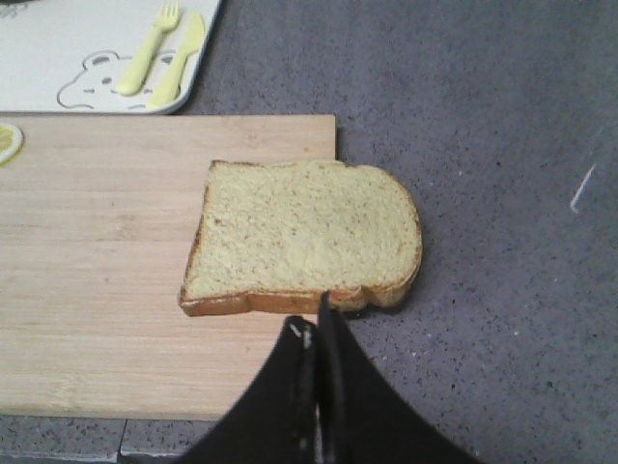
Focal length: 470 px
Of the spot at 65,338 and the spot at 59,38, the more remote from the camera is the spot at 59,38.
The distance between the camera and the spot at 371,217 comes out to 302mm.
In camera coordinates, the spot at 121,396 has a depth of 257mm.
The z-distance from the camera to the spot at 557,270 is 309mm.
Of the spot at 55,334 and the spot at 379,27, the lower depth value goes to the spot at 55,334.
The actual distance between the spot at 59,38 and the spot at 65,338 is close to 362mm.
